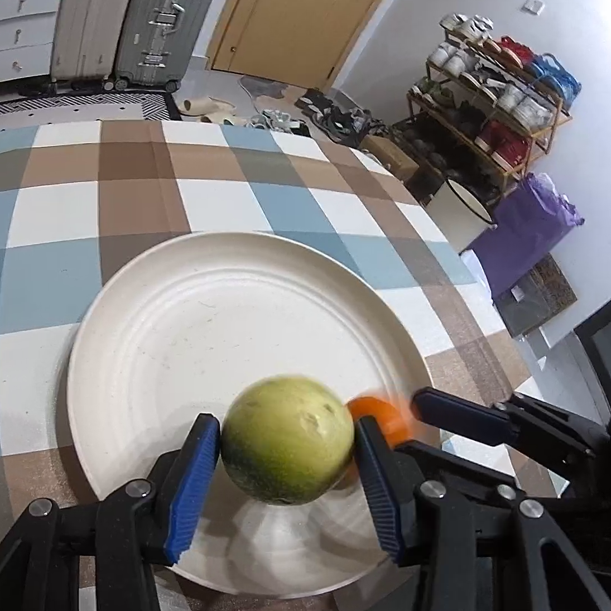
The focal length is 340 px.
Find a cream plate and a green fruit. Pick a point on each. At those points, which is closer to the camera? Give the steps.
Cream plate: at (205, 315), depth ≈ 18.5 cm
Green fruit: at (285, 446), depth ≈ 9.8 cm
Depths: 9.8 < 18.5
Closer: green fruit
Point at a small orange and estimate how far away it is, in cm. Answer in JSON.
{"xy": [394, 418], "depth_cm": 16.9}
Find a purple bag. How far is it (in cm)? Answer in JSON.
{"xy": [534, 217], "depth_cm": 96.8}
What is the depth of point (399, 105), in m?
1.658
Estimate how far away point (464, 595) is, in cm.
4.3
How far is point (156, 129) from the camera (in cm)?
27.9
